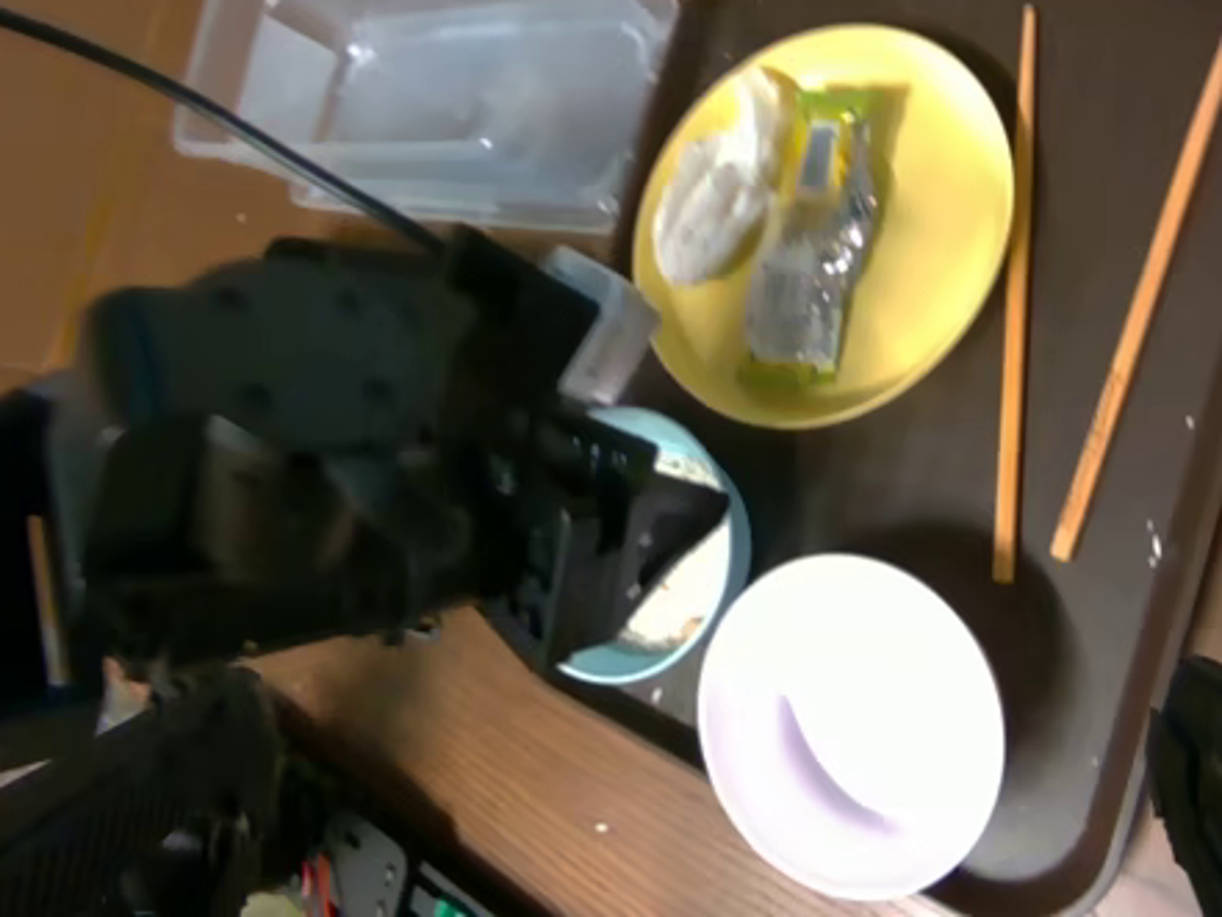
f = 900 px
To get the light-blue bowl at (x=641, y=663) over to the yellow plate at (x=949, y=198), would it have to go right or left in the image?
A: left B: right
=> B
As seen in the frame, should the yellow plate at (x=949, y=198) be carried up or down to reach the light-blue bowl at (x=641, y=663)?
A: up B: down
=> B
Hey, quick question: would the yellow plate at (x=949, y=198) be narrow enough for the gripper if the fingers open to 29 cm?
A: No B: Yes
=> B
